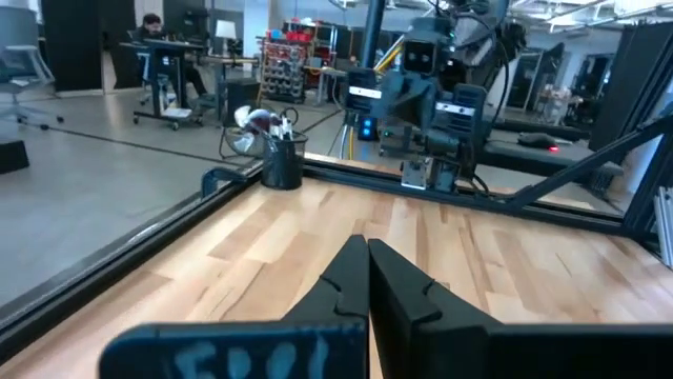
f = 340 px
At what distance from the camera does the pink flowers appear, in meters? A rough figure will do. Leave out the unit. not found
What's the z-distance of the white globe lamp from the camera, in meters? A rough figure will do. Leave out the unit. no white globe lamp visible
